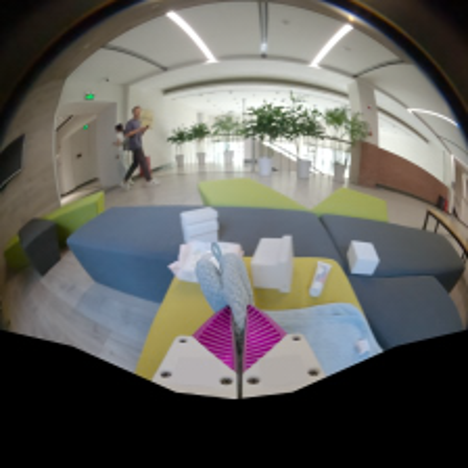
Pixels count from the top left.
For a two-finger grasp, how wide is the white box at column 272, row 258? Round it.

Approx. 8 cm.

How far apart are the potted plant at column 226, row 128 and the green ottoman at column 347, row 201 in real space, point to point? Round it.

Approx. 567 cm.

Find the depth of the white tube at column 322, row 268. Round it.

Approx. 39 cm.

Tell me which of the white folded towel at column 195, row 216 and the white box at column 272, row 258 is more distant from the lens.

The white folded towel.

